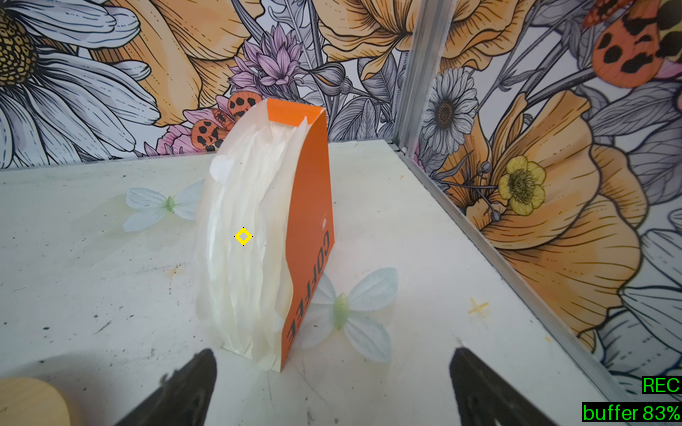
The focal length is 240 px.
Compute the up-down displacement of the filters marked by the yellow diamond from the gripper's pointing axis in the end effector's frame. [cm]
up: 1.7 centimeters
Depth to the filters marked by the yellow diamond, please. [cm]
approx. 14.4 centimeters
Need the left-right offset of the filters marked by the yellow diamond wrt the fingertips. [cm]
left: 5.3 centimeters
